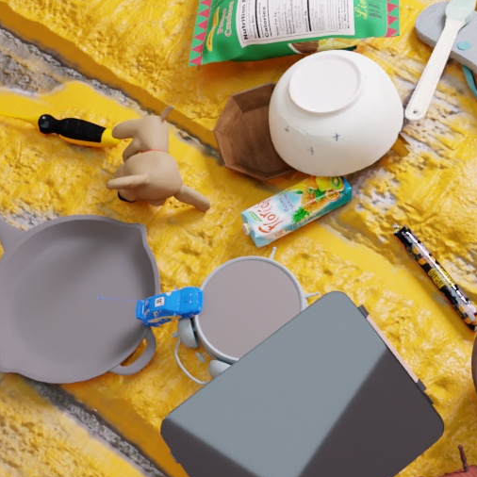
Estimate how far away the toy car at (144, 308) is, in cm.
89.8
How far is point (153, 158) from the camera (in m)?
0.93
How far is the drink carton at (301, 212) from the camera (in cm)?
97.3
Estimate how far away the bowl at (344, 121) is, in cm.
96.0
